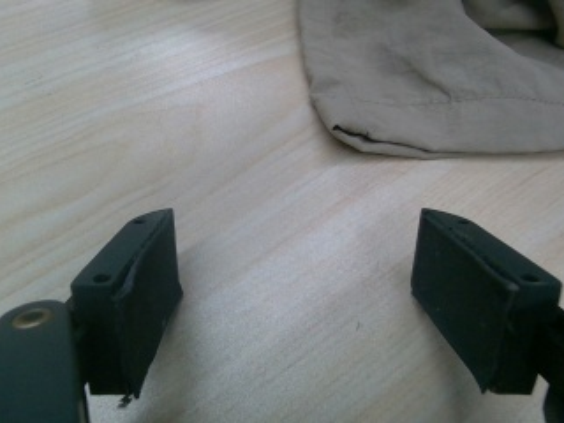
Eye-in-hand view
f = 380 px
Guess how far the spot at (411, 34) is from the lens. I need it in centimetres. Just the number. 18
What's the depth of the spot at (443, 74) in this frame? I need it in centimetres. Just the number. 17
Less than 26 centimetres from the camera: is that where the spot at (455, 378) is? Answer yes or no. yes
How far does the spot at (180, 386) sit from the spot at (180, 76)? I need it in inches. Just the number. 5
